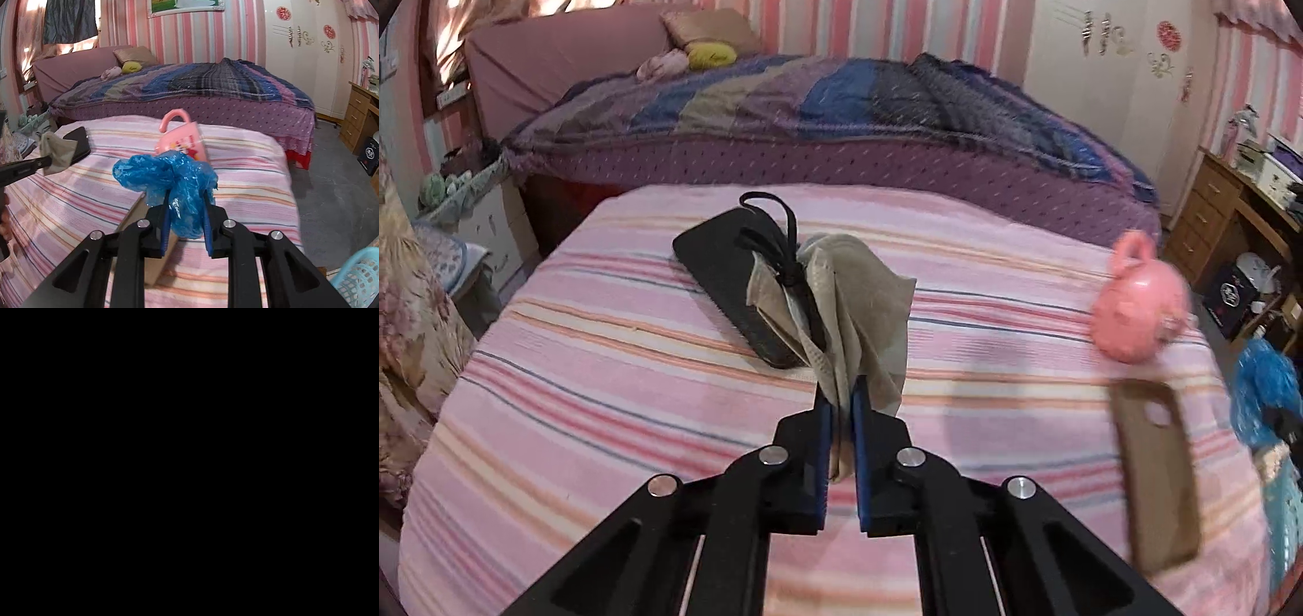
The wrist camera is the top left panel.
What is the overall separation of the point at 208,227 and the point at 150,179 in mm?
51

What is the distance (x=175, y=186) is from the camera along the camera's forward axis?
0.106 metres

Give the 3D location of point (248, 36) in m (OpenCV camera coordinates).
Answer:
(0.955, -1.848, 1.856)

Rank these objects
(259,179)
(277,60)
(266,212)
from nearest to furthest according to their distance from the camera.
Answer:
(266,212) → (259,179) → (277,60)

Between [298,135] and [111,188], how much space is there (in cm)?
82.3

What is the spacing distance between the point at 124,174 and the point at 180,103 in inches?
28.00

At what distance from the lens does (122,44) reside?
7.044 ft

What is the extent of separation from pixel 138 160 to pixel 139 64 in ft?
6.665

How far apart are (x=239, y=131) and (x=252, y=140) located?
0.128 feet

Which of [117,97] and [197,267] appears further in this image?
[117,97]

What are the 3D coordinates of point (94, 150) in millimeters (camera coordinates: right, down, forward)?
(-218, -9, 317)

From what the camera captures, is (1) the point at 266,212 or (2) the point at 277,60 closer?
(1) the point at 266,212

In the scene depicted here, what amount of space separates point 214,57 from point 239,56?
422 millimetres

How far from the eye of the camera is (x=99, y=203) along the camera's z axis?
0.668 ft

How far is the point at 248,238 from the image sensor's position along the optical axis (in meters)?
0.062

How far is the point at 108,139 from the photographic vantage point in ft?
1.118

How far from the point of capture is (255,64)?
82.74 inches

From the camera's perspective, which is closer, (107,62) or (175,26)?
(107,62)

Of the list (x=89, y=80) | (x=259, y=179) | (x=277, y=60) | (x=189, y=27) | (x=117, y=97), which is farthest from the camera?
(x=189, y=27)

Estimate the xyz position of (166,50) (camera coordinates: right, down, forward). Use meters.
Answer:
(-0.385, -1.788, 2.304)

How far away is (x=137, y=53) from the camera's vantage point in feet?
6.951

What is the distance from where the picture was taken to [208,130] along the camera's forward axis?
0.340 metres

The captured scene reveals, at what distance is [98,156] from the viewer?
299mm
